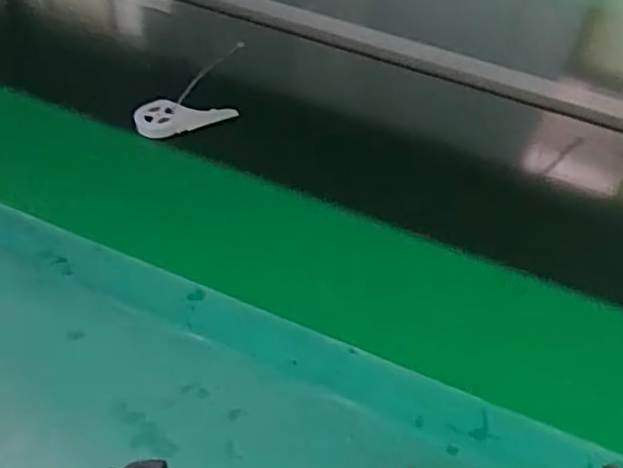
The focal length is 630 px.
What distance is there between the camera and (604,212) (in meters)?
1.202

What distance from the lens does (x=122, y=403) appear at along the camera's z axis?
390 millimetres

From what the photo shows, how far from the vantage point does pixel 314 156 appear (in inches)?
51.89

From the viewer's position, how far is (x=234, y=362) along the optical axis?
1.359 ft

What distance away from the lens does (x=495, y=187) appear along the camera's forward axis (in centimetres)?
128.5

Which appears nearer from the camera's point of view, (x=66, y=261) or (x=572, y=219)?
(x=66, y=261)

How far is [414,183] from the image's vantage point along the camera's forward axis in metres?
1.297

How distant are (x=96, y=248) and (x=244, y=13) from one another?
0.438 metres

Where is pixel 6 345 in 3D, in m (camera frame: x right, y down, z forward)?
(-0.199, 0.073, 0.411)

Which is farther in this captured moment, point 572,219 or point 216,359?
point 572,219

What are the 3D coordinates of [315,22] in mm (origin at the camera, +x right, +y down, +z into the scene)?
(5, -256, 763)

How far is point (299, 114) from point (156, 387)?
0.943m

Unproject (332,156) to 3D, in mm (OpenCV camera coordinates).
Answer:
(43, -163, 1322)

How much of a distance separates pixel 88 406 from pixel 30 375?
1.76 inches

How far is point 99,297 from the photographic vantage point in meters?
0.444

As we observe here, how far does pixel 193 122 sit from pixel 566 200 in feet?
2.899

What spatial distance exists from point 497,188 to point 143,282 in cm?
97.9

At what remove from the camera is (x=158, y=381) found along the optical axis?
1.318 feet

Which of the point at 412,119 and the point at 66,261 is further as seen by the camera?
the point at 412,119

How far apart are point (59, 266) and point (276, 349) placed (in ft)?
0.567

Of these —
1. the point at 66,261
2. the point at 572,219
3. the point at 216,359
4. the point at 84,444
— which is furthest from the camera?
the point at 572,219

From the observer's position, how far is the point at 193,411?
1.287 ft

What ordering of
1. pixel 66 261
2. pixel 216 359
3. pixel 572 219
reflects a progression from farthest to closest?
pixel 572 219 > pixel 66 261 > pixel 216 359
